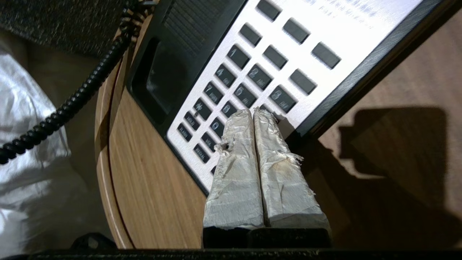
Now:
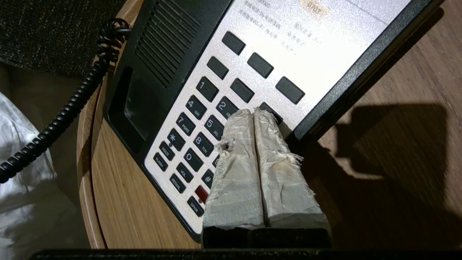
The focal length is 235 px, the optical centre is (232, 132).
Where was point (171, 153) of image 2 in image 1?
[196, 123]
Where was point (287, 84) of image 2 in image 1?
[324, 49]
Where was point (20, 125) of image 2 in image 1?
[38, 101]
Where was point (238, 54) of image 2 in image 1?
[273, 20]
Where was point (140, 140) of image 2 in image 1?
[162, 113]
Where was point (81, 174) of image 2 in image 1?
[99, 149]
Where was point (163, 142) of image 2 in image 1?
[188, 112]
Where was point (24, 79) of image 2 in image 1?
[41, 56]
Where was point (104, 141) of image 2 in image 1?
[122, 116]
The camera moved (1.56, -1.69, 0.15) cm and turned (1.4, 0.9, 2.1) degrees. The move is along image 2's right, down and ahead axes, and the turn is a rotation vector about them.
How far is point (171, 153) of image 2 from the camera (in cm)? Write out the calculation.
Match in image 1: (196, 123)
Lens distortion: small
Without the rotation = (196, 123) rotated by (-1.4, -0.9, -2.1) degrees = (192, 130)
Disparity in y = 130 - 153 = -23 px
Pixels from centre = 130 - 132 = -2 px
Depth = (focal length * move down - pixels from centre * move ahead) / disparity = (235 * (-1.69) - (-2) * 0.15) / (-23) = (-397.15 - (-0.3)) / (-23) = -396.85 / (-23) = 17.3 cm
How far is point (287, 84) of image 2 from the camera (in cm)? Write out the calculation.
Match in image 1: (324, 49)
Lens distortion: small
Without the rotation = (324, 49) rotated by (-1.4, -0.9, -2.1) degrees = (316, 53)
Disparity in y = 53 - 84 = -31 px
Pixels from centre = 53 - 132 = -79 px
Depth = (focal length * move down - pixels from centre * move ahead) / disparity = (235 * (-1.69) - (-79) * 0.15) / (-31) = (-397.15 - (-11.85)) / (-31) = -385.3 / (-31) = 12.4 cm
